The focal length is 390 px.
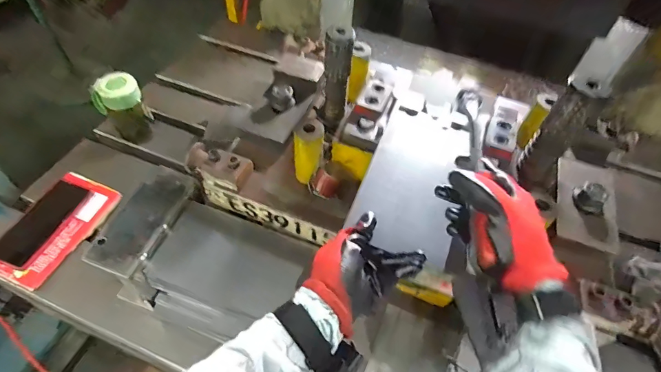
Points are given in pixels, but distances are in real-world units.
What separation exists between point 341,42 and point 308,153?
5.99 inches

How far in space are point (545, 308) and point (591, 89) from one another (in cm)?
26.6

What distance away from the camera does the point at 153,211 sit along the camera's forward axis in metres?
0.528

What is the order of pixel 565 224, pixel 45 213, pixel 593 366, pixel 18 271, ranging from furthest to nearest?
pixel 45 213, pixel 18 271, pixel 565 224, pixel 593 366

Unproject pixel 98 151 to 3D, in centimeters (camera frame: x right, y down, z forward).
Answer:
(-50.5, -7.6, 84.2)

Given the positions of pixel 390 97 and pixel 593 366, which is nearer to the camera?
pixel 593 366

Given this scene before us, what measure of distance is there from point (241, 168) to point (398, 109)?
239 mm

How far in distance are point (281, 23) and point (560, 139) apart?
31.51 inches

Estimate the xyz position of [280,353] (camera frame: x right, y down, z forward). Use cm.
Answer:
(-4.3, 14.2, 33.0)

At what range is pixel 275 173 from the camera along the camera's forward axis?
0.584 metres

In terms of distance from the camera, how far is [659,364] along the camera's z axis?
1.842 ft

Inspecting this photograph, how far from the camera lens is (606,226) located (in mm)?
534

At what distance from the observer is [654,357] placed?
0.569m

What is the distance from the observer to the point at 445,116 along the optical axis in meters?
0.564

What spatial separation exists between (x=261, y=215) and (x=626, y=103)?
2.715 feet

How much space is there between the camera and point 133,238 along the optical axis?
51.4 centimetres

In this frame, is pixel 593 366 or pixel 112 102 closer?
pixel 593 366

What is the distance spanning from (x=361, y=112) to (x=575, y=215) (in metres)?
0.329

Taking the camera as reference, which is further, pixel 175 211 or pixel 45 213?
pixel 45 213

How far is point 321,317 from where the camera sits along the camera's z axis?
0.348 metres

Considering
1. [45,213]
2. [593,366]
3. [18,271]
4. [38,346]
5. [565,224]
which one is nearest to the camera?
[593,366]

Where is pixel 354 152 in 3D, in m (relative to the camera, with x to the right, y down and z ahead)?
(0.034, -0.048, 0.554)

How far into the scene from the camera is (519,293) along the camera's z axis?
0.324 meters
